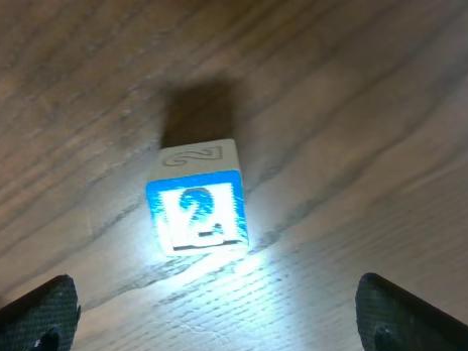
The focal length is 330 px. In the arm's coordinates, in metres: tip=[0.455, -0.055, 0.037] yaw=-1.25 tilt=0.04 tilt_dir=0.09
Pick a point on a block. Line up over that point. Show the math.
Block: at (193, 190)
Where the gripper would land: (211, 219)
Error right in the image ≈ -0.006 m
Error up in the image ≈ 0.027 m
Image right, in the arm's axes = (cos(yaw), sin(yaw)) = (cos(-1.25), sin(-1.25)) = (0.315, -0.949)
Image up, in the arm's axes = (-sin(yaw), cos(yaw)) = (0.949, 0.315)
Move = error right · image right + error up · image up = -0.006 · (0.315, -0.949) + 0.027 · (0.949, 0.315) = (0.024, 0.014) m
Goal = tip + move = (0.455, -0.055) + (0.024, 0.014) = (0.479, -0.041) m
Distance to move = √(0.024² + 0.014²) = 0.028 m
Already lined up (within 0.02 m)? 0.028 ≥ 0.02, so no
